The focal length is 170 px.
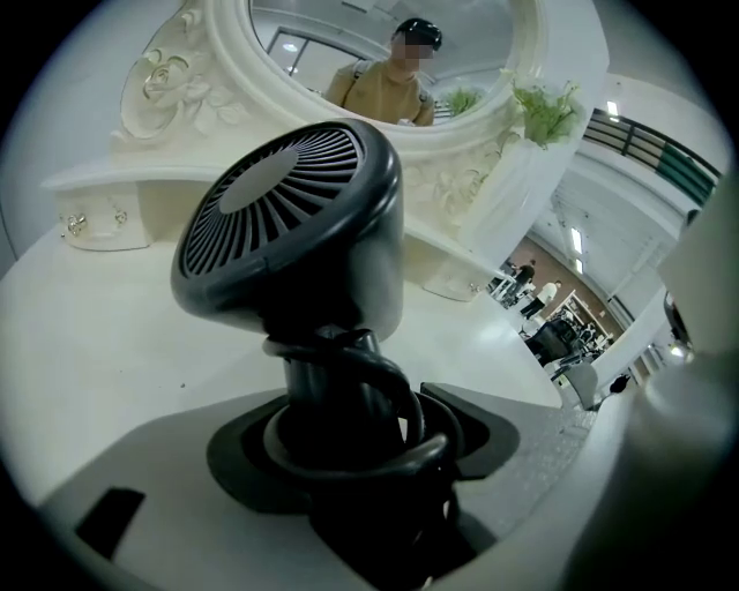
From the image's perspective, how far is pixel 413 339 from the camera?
186 mm

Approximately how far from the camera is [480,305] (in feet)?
1.140

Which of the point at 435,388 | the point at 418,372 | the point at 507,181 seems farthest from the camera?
the point at 507,181

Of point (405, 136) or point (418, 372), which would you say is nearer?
point (418, 372)

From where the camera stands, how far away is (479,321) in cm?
28.8

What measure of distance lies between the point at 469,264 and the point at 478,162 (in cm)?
19.8

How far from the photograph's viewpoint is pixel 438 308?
258mm

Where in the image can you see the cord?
(408, 394)

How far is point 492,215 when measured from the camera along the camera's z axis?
224 millimetres

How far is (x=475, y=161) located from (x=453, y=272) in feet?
0.703

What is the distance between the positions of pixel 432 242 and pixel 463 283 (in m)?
0.117

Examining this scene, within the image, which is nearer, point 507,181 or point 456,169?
point 507,181

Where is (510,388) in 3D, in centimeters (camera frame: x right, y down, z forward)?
(20.3, 13.2, 19.3)

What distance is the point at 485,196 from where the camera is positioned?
0.218 metres

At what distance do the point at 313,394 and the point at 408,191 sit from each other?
317 mm

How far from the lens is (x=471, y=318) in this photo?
28.4cm

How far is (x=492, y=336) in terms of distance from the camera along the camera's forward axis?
0.272 meters

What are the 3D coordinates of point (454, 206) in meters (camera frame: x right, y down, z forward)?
(0.156, -0.168, 0.282)
